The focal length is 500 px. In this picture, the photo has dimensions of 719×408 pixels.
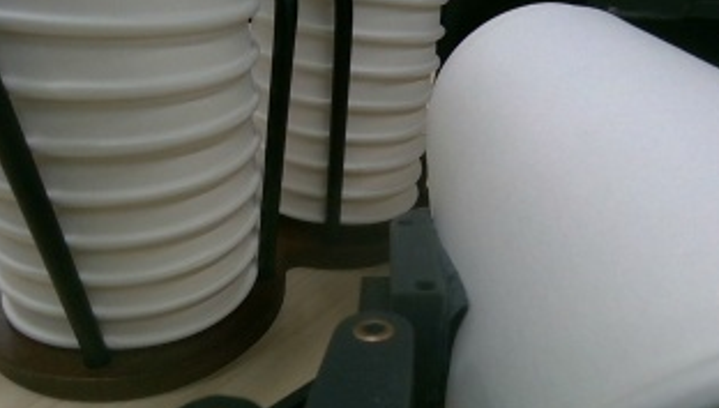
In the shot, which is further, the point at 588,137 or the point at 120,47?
the point at 120,47

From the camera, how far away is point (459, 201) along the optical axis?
95 millimetres

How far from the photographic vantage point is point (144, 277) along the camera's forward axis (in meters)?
0.152

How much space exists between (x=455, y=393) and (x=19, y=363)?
0.148 m

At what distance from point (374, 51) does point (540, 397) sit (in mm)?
160

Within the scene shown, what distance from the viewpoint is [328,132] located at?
20.6 centimetres

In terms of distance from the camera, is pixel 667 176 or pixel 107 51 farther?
pixel 107 51

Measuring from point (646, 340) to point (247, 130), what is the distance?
0.136 metres

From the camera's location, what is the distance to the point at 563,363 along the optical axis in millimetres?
58

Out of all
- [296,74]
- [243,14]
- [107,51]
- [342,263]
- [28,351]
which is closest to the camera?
[107,51]

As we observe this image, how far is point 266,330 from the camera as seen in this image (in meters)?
0.192

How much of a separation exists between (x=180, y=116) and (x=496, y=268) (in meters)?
0.096

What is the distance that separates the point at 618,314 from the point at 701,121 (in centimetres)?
3.2

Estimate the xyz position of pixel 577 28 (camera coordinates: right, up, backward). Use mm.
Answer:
(46, 37, -104)

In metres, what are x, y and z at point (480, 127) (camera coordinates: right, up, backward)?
(0.024, 0.015, -0.099)

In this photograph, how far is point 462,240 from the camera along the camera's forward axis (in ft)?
0.293

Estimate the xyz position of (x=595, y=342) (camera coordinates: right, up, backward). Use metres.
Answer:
(0.027, -0.016, -0.056)

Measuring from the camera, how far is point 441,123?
128 millimetres

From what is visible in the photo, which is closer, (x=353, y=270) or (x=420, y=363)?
(x=420, y=363)

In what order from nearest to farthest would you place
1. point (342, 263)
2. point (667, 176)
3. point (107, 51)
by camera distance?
point (667, 176) < point (107, 51) < point (342, 263)

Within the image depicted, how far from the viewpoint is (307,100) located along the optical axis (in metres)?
0.201

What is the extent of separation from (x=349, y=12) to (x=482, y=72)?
0.262 feet

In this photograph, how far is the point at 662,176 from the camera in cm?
6.2
